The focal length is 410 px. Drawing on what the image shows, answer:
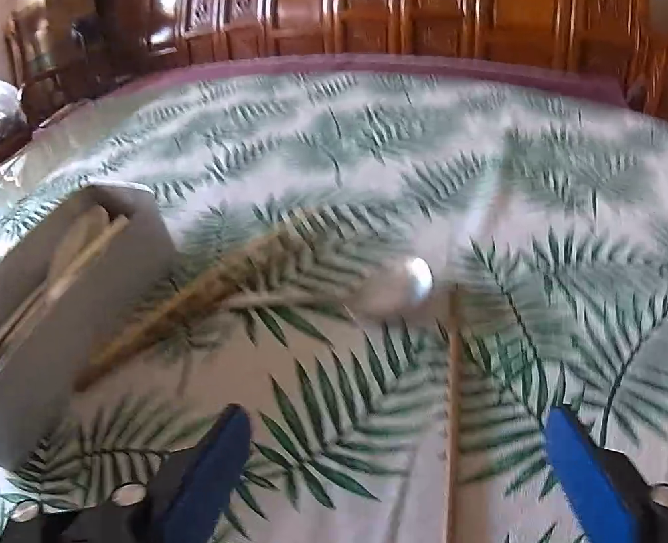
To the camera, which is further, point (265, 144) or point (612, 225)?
point (265, 144)

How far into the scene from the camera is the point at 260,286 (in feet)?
0.837

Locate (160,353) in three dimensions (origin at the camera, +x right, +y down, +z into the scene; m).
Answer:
(-0.103, 0.046, 0.225)

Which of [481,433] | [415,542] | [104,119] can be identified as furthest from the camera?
[104,119]

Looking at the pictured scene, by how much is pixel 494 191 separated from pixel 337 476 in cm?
24.3

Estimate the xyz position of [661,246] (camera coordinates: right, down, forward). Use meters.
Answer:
(0.239, -0.023, 0.234)

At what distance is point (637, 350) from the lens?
0.583 feet

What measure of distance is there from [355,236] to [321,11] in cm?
119.5

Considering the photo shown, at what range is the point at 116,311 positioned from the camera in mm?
238

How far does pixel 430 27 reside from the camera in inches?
40.34

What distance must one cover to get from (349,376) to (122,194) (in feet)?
0.728

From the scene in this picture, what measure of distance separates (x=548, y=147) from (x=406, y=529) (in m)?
0.363

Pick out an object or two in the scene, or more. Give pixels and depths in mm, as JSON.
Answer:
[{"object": "metal spoon", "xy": [407, 285], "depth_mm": 238}]

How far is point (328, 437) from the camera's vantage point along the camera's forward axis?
17.5 cm

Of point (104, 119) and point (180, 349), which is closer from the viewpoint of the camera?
point (180, 349)

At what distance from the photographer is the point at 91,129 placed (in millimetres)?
644

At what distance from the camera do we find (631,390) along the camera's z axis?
0.161 meters

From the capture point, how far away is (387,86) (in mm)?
524
